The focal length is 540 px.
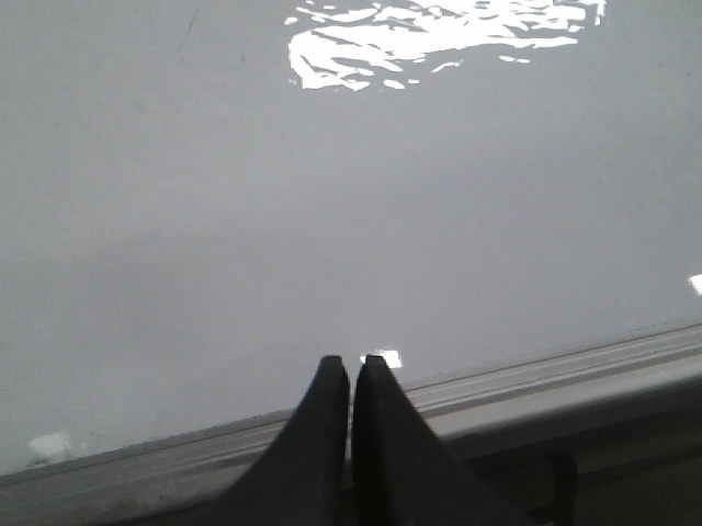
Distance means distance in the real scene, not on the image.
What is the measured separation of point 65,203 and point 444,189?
0.117 meters

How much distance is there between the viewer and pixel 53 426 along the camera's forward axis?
157mm

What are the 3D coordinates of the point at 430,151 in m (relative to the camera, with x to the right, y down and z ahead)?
(0.026, -0.029, 0.175)

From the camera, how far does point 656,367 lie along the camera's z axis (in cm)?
16.7

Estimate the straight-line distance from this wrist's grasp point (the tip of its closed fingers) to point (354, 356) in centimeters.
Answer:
4.8

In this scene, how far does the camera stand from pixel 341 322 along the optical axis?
166 mm

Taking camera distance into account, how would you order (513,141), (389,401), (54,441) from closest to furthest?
(389,401) → (54,441) → (513,141)

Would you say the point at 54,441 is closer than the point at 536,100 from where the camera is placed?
Yes

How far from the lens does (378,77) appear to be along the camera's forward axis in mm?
177

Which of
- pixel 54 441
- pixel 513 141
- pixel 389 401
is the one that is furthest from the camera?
pixel 513 141

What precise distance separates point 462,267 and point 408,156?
0.040 m

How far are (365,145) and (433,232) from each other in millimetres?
36

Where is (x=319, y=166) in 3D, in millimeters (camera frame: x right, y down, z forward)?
(-10, -24, 172)

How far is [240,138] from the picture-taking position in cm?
17.2

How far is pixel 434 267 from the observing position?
6.68 inches

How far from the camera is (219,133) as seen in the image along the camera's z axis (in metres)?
0.171

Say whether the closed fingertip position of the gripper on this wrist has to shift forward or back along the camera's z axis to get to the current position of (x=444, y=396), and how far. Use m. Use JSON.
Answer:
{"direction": "forward", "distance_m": 0.047}

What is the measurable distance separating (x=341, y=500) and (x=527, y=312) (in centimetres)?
11.8

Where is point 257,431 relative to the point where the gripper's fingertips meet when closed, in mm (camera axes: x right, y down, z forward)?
(-27, 23, 44)

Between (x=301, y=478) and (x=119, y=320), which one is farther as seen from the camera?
(x=119, y=320)

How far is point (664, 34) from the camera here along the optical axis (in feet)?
0.607

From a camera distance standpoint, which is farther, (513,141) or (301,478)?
(513,141)

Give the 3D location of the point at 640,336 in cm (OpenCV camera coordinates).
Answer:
(9.0, 3.0, 17.0)

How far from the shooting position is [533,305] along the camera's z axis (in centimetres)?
17.0

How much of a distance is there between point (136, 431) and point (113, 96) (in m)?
0.102

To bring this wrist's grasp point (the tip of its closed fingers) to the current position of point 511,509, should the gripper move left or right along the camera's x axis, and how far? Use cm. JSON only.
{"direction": "right", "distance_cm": 2.0}

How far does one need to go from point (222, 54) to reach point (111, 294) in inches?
3.25
